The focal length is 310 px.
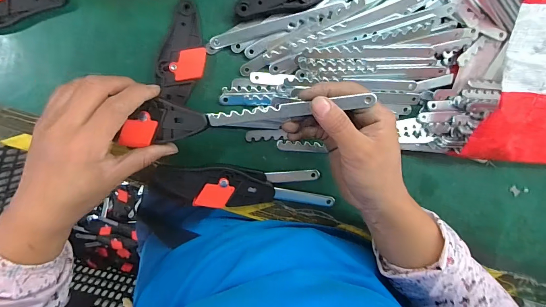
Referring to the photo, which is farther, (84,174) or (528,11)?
(528,11)

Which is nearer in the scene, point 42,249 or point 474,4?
point 42,249

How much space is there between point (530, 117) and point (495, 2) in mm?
130

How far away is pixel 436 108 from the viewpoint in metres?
0.352

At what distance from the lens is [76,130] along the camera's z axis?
23.7 cm

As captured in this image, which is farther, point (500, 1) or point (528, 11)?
point (500, 1)

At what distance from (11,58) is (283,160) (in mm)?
303

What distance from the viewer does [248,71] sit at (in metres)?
0.337

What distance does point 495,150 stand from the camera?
13.48 inches

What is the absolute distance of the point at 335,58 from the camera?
0.328 meters

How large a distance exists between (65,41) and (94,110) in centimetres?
13.0

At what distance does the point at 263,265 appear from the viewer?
29.8cm

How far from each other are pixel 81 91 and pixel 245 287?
0.698 ft

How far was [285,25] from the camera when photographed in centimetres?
32.7

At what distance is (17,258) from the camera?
0.244 m

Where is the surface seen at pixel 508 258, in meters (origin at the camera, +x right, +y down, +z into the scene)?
(0.315, 0.140, 0.409)

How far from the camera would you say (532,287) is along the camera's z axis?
1.370 ft

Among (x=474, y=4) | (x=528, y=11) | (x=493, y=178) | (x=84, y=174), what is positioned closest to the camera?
(x=84, y=174)

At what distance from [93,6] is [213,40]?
5.00 inches

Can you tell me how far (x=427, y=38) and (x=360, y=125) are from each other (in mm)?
147

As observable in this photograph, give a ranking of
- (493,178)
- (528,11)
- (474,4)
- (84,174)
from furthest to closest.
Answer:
(493,178) > (474,4) > (528,11) > (84,174)

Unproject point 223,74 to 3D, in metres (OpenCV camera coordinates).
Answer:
(-0.055, -0.087, 0.336)

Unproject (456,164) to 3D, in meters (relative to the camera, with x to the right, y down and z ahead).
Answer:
(0.232, 0.014, 0.388)
